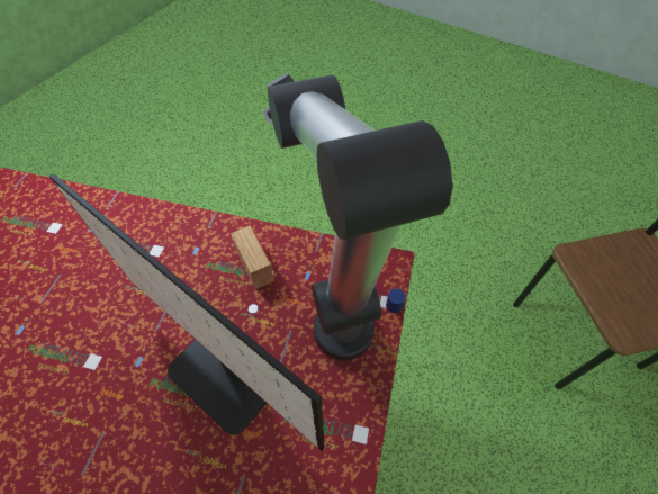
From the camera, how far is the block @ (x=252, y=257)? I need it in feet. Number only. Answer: 3.3
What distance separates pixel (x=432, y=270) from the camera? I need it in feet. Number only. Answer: 6.9
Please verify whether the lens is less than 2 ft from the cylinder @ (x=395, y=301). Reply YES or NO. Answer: NO
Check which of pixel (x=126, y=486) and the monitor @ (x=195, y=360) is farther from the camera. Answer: monitor @ (x=195, y=360)
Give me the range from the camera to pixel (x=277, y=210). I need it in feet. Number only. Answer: 7.6
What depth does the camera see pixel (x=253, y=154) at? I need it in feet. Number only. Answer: 8.4
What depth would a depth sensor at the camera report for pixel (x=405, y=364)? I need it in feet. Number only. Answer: 6.1
